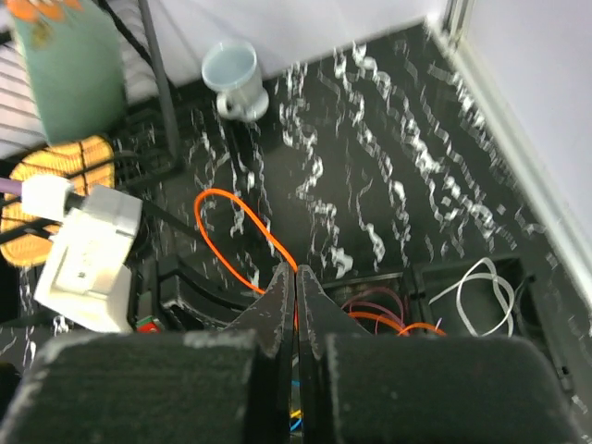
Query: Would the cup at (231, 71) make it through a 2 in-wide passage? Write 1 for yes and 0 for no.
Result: 0
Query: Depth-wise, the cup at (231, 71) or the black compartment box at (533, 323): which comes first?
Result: The black compartment box is in front.
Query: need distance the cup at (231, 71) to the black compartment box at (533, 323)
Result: Around 513 mm, point to point.
